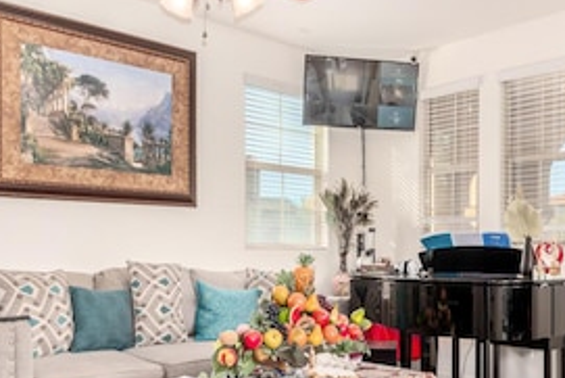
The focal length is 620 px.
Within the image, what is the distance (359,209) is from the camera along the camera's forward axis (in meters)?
5.37

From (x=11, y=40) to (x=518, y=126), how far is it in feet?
11.7

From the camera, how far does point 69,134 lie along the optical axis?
414cm

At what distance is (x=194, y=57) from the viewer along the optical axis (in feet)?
15.8

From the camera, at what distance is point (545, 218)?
452 cm

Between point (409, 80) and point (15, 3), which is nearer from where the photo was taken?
point (15, 3)

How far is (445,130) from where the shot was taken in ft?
17.4

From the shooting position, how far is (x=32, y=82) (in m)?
4.01

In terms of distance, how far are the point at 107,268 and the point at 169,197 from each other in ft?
2.25

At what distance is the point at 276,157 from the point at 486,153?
5.67ft

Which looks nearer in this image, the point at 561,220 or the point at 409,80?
the point at 561,220

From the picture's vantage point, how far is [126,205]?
4.39 metres

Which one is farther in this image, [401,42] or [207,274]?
[401,42]

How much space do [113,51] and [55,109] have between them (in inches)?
23.5

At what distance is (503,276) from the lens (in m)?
3.32

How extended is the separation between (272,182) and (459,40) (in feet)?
6.39

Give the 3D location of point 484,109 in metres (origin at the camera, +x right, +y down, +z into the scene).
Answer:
(1.63, -0.62, 4.98)

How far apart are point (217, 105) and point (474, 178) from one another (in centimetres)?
214

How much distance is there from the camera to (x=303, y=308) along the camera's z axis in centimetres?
258

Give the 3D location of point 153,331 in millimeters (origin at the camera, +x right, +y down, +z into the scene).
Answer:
(-799, 894, 3850)

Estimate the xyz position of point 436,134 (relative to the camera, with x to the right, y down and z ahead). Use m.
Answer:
(1.34, -0.45, 5.35)
